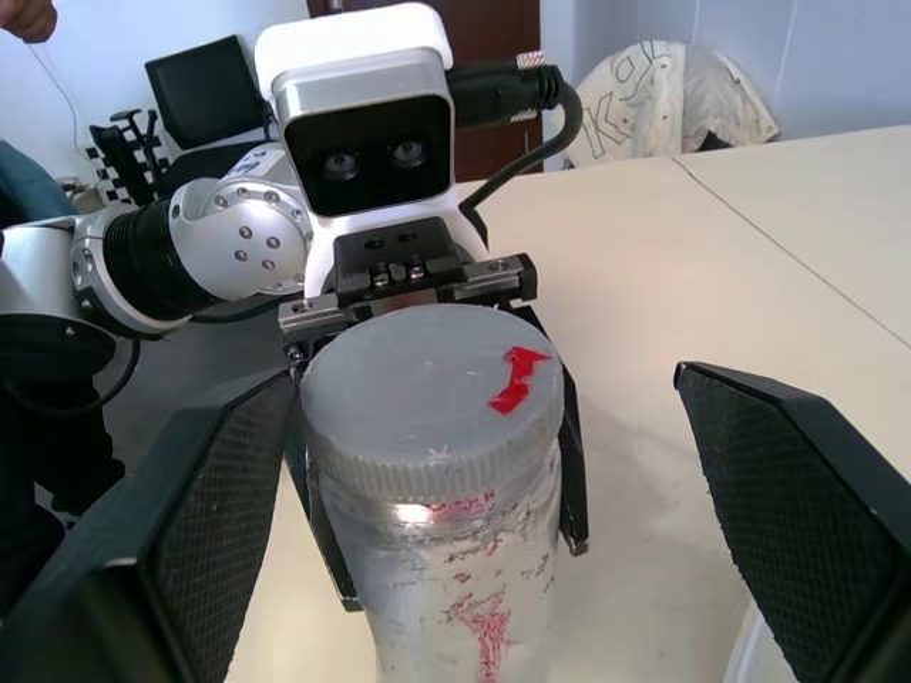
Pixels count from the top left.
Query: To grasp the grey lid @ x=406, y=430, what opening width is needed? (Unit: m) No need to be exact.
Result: 0.04
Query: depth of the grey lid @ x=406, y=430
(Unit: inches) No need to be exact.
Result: 3
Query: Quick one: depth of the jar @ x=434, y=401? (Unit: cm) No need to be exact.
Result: 9
